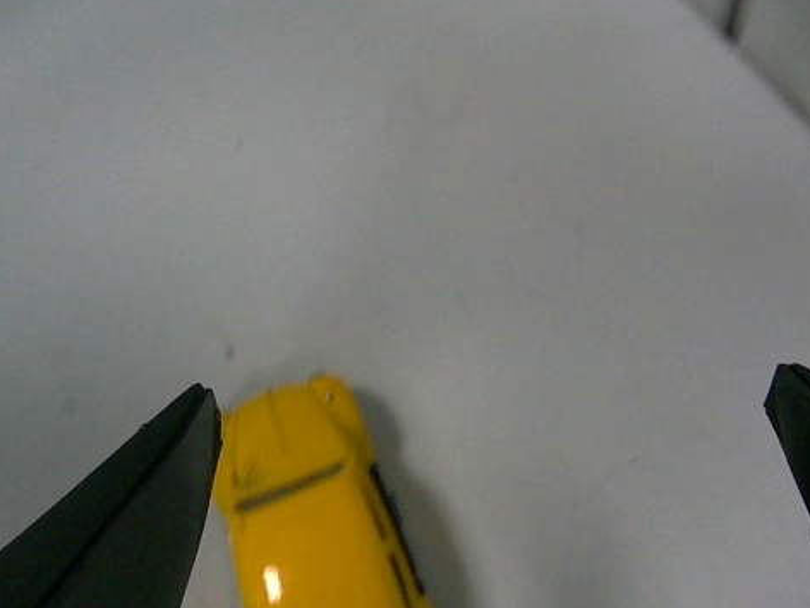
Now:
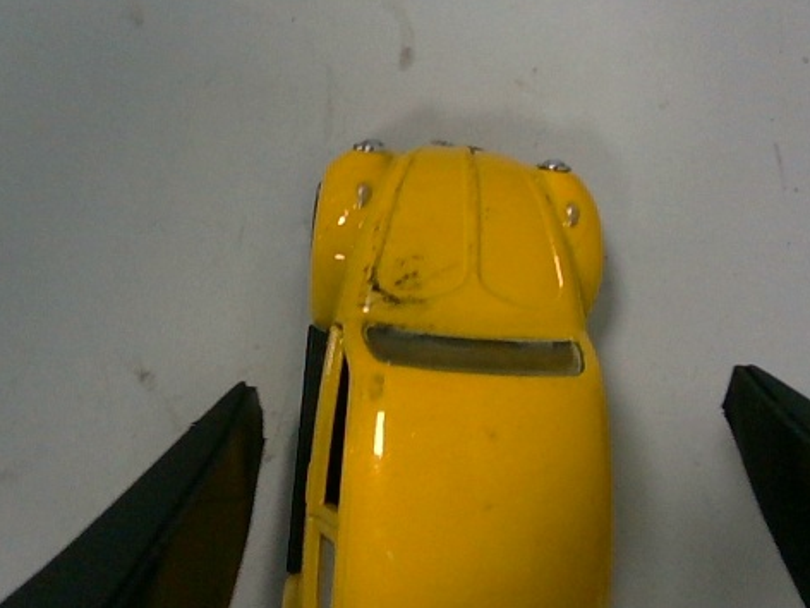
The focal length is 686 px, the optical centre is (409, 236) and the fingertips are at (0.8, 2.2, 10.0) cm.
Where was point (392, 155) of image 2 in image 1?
[228, 414]
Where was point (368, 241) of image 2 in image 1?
[228, 460]
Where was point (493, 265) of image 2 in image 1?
[291, 442]
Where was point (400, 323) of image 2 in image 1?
[253, 494]
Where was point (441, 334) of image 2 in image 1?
[274, 490]
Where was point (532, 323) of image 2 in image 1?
[319, 460]
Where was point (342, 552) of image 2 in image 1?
out of view
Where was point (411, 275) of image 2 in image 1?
[253, 468]
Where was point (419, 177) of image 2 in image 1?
[244, 417]
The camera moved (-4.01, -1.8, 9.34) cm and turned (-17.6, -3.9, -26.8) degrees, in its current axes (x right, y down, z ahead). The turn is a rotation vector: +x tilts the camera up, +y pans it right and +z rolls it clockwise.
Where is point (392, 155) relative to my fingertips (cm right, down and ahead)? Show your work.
Same point in image 1: (228, 414)
Lens distortion: small
With the camera's turn undone = (228, 414) rotated by (17.6, 3.9, 26.8) degrees = (267, 119)
Parallax in x = 267 - 392 = -125 px
Pixels from centre = 267 - 409 = -142 px
Depth = (focal length * move right - pixels from centre * move ahead) / parallax = (686 * (-4.01) - (-142) * 9.34) / (-125) = (-2750.86 - (-1326.28)) / (-125) = -1424.58 / (-125) = 11.4 cm
Right of the camera = (x - centre x) * depth / focal length = (392 - 409) * 11.4 / 686 = -0.3 cm
Down from the camera = (y - centre y) * depth / focal length = (155 - 236) * 11.4 / 686 = -1.3 cm
From the fingertips = (right, down, depth) - fingertips = (-0.3, -1.3, 11.4) - (0.8, 2.2, 10.0) = (-1.1, -3.5, 1.4) cm
Is that point where the fingertips would close? no
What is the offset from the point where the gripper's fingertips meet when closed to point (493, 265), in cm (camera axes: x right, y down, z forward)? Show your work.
Same point in image 1: (291, 442)
Lens distortion: small
With the camera's turn undone = (291, 442) rotated by (17.6, 3.9, 26.8) degrees = (311, 171)
Parallax in x = 311 - 493 = -182 px
Pixels from centre = 311 - 409 = -98 px
Depth = (focal length * move right - pixels from centre * move ahead) / parallax = (686 * (-4.01) - (-98) * 9.34) / (-182) = (-2750.86 - (-915.32)) / (-182) = -1835.54 / (-182) = 10.1 cm
Right of the camera = (x - centre x) * depth / focal length = (493 - 409) * 10.1 / 686 = 1.2 cm
Down from the camera = (y - centre y) * depth / focal length = (265 - 236) * 10.1 / 686 = 0.4 cm
From the fingertips = (right, down, depth) - fingertips = (1.2, 0.4, 10.1) - (0.8, 2.2, 10.0) = (0.4, -1.8, 0.1) cm
Is that point where the fingertips would close? maybe
